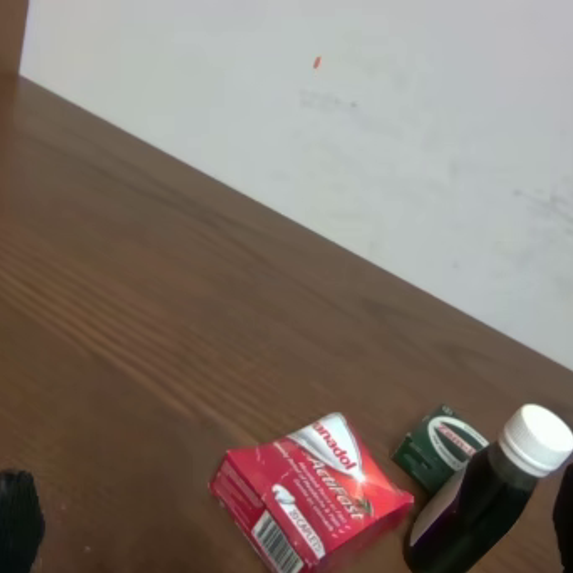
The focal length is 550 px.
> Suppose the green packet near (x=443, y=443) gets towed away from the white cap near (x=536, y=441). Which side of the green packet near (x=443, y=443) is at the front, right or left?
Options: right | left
left
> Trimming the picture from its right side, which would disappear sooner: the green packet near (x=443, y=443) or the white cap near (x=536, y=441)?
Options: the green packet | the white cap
the white cap
